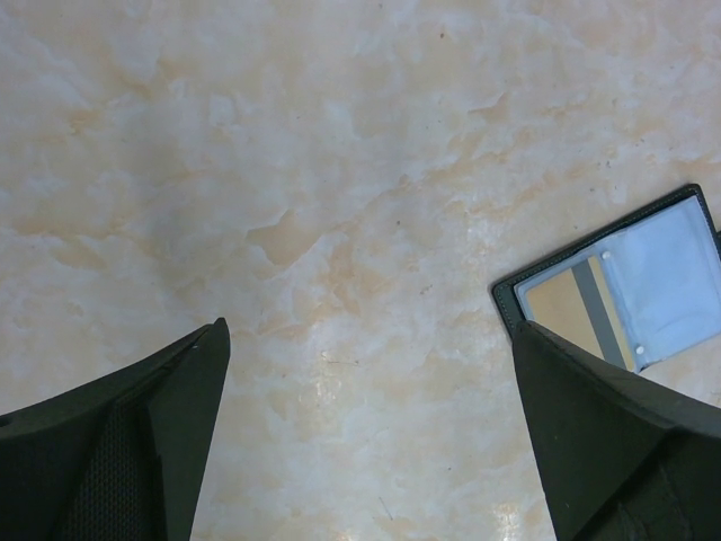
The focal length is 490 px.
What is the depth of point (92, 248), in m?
0.269
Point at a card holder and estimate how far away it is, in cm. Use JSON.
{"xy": [631, 293], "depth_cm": 31.9}
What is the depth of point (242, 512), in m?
0.304
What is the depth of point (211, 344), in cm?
13.3
